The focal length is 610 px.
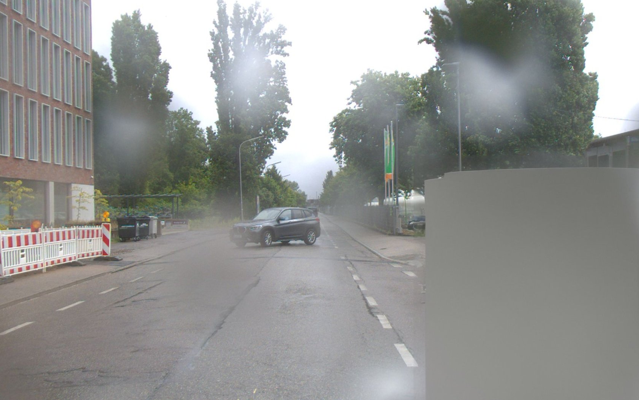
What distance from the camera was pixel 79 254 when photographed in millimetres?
18706

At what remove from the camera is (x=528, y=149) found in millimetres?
23692

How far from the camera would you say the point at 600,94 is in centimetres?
2335

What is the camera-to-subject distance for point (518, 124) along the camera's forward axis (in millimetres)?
22347

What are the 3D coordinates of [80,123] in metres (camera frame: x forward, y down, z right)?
(37.34, -4.40, -14.38)

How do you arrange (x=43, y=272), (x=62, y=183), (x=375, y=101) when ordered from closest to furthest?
(x=43, y=272) → (x=62, y=183) → (x=375, y=101)

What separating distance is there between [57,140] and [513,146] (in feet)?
81.6

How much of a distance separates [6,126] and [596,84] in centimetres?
2594

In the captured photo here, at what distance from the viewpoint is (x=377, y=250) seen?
22.6 meters

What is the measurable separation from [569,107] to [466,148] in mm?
13226

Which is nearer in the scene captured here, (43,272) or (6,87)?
(43,272)

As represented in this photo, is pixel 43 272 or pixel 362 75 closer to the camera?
pixel 43 272

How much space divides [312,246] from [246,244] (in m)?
2.84

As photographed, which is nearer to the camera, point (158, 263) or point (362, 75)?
point (158, 263)

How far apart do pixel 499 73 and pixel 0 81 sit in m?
22.3

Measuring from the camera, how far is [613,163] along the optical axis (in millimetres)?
51271

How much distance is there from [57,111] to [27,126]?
3.76 meters

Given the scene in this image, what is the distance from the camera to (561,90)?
72.5 feet

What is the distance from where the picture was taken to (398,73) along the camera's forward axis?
49.4 meters

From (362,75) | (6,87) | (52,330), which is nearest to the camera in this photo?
(52,330)

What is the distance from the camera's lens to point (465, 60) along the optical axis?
23.8m

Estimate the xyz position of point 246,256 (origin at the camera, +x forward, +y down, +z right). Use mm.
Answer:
(17071, 1499, -2023)

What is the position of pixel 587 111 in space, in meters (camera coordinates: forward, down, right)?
(22.49, -3.10, 9.96)
